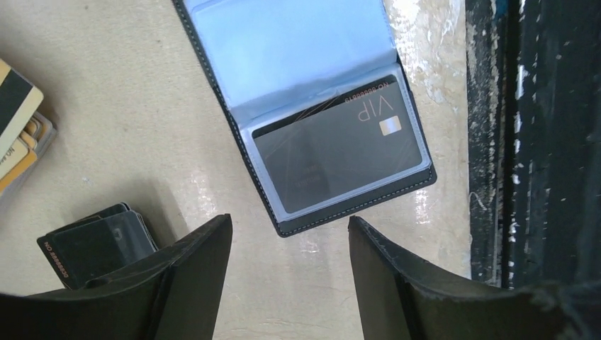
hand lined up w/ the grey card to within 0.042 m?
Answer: yes
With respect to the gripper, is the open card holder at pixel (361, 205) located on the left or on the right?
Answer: The answer is right.
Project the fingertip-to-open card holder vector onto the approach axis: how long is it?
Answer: About 0.029 m, forward only.
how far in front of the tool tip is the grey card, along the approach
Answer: I'd say 0.044 m.
